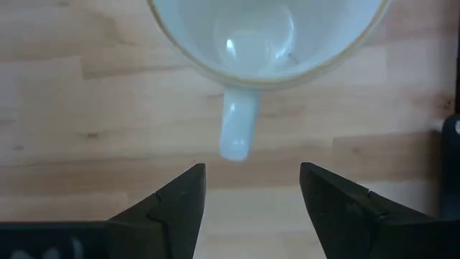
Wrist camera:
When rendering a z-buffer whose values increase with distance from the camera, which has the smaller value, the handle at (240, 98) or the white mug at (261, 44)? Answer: the handle
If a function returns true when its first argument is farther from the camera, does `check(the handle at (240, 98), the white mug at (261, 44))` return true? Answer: no
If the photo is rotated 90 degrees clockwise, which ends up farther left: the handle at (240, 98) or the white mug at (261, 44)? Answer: the handle
